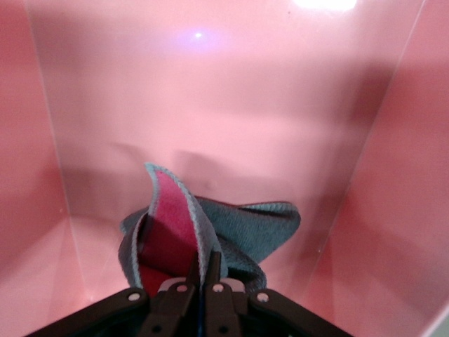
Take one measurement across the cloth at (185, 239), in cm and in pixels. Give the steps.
True span ≈ 11.7 cm
Endpoints: (122, 221), (261, 261)
Span in the image = √((261 − 122)² + (261 − 221)²) = 145 px
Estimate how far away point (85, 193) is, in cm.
20.3
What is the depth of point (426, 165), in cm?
14.8
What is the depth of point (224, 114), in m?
0.179
